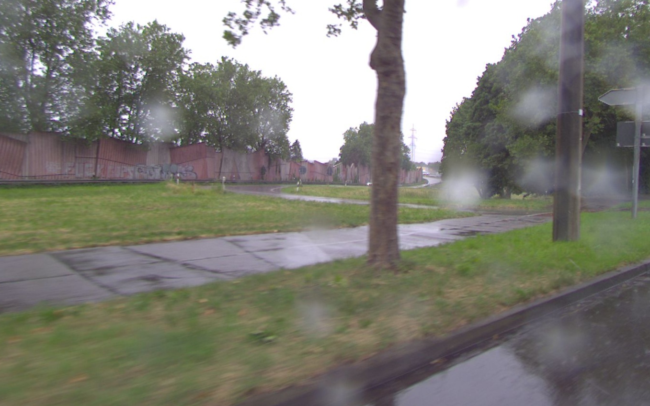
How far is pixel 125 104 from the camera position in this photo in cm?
4619

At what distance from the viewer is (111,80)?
46.8 metres

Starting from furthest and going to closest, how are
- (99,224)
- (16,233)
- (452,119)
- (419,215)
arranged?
(452,119) > (419,215) > (99,224) > (16,233)

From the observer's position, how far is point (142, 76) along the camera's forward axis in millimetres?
46106

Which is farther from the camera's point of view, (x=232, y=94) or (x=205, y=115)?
(x=232, y=94)

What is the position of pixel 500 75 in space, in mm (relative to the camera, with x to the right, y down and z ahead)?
(17145, -12037, 46401)

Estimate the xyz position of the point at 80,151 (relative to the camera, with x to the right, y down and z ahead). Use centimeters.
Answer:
(-2221, -451, 4236)

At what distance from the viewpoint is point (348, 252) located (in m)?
9.32

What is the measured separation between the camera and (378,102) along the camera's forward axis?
21.1ft

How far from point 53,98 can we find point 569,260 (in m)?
41.2

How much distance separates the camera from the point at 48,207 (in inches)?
649

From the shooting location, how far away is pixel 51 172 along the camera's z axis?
39.5 meters

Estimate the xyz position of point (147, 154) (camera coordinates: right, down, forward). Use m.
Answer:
(-19.15, -4.96, 50.42)

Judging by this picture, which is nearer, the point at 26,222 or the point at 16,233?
the point at 16,233

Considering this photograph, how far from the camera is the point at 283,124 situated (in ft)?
247

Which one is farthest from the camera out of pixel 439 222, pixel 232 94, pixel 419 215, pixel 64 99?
pixel 232 94

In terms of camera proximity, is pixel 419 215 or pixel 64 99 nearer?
pixel 419 215

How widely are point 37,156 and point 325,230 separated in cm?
3512

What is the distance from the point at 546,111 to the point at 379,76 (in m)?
32.5

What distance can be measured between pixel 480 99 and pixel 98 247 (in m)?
44.9

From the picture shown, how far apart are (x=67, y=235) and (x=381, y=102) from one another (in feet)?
24.4

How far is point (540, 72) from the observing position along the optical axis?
33.6 metres

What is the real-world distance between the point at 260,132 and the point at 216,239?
6273cm
